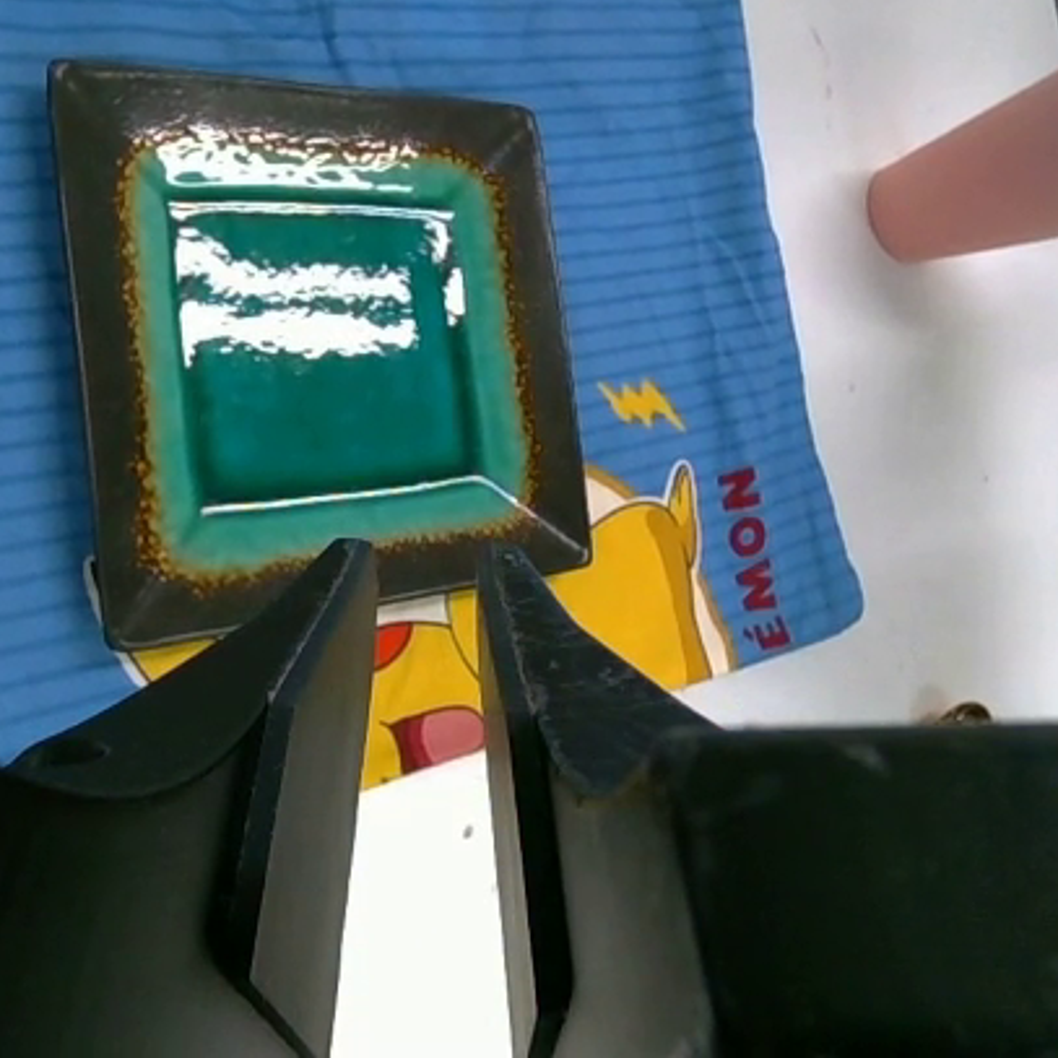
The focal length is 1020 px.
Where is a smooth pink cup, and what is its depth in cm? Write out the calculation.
Pixel: (1056, 162)
Edges: (1001, 101), (1030, 241)
Size in pixels = sqrt((1030 - 1001)**2 + (241 - 101)**2) = 143 px
True size ~ 7.3 cm
Distance from the camera = focal length * true size / size in pixels = 1020 * 7.3 / 143 = 52.1 cm
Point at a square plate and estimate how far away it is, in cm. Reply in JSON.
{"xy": [323, 341], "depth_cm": 40.6}
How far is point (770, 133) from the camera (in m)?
0.561
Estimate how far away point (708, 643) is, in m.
0.489
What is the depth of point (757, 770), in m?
0.033
